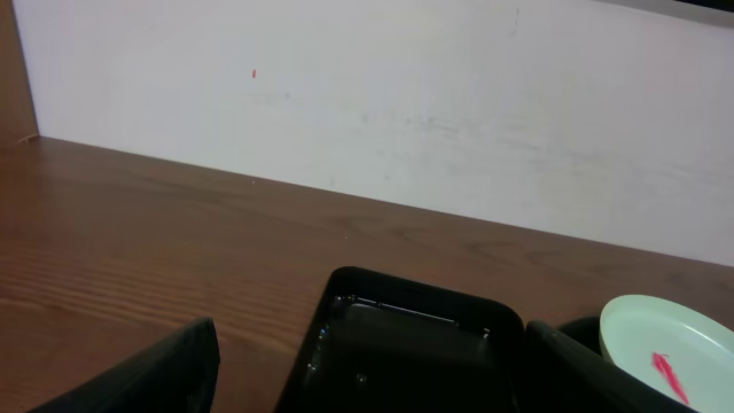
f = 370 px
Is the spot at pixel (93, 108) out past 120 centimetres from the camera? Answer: No.
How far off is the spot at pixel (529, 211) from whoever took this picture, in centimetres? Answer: 58.9 centimetres.
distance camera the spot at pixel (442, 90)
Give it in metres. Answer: 0.515 metres.
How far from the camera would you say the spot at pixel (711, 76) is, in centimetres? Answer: 48.6 centimetres.
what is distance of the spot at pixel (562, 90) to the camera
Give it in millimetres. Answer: 505 millimetres.
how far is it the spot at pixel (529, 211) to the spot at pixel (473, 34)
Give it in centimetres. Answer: 28.1 centimetres.
